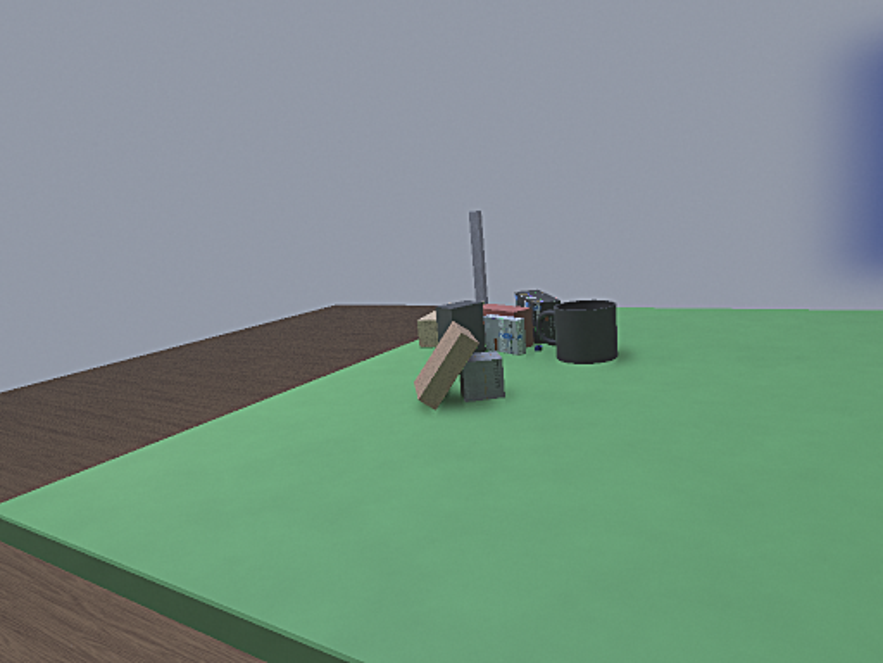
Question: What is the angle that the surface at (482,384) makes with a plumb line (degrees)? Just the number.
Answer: 0

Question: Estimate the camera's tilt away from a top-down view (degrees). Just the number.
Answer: 79

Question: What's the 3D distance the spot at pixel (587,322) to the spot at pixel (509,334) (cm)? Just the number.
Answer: 14.7

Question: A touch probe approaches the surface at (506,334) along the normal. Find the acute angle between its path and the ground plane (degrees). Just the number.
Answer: 0

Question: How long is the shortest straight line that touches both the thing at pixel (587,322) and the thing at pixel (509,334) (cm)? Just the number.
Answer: 1.8

